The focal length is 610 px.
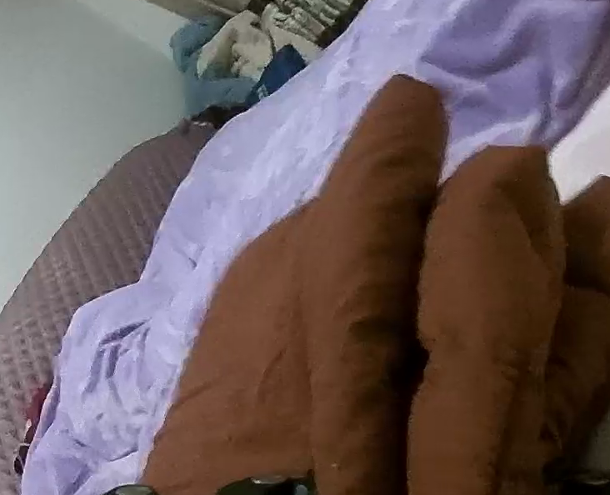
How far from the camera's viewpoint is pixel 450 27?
1.177ft

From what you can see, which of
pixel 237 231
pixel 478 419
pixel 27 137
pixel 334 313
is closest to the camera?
pixel 478 419

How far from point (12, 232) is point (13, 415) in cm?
85.0

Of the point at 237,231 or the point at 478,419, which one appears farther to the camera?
the point at 237,231

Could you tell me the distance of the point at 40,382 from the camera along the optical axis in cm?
146.8

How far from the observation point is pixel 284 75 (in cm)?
230.8

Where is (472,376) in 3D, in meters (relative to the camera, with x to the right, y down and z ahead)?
(0.025, 0.020, 0.092)

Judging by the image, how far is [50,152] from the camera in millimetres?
2301

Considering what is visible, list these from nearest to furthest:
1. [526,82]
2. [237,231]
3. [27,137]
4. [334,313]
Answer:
[334,313], [526,82], [237,231], [27,137]

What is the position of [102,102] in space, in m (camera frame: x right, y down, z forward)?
(-0.895, -0.629, 2.566)

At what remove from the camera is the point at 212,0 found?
2.567 m

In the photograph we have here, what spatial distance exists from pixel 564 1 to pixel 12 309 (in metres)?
1.712

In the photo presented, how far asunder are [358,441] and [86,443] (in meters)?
1.000

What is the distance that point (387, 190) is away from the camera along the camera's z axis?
0.118 metres

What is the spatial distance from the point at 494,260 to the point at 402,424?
3.2 centimetres

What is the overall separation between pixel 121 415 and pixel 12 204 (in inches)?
58.08

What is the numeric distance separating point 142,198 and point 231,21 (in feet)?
3.158

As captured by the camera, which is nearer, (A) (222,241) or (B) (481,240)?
(B) (481,240)

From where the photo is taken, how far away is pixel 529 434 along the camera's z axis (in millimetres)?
92

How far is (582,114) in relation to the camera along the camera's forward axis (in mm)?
303

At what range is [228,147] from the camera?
1.737 m

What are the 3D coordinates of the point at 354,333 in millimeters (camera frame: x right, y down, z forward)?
(9, 15, 107)
